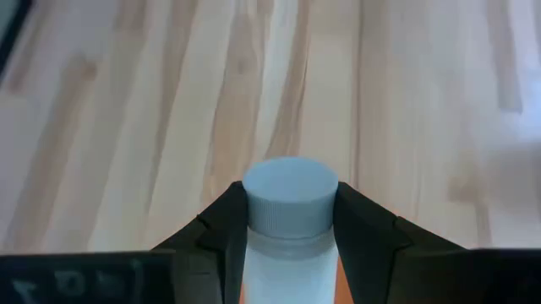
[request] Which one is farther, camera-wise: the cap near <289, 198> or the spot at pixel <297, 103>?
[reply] I'd go with the spot at pixel <297, 103>.
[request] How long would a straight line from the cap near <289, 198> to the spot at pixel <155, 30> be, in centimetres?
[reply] Just about 29.2 cm.
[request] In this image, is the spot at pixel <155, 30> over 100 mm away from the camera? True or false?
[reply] True
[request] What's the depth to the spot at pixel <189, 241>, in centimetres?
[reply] That's 6.2 cm.
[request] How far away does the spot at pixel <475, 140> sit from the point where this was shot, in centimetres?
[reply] I'd say 26.8 cm.
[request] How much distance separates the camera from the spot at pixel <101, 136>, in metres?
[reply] I'd say 0.271 m.
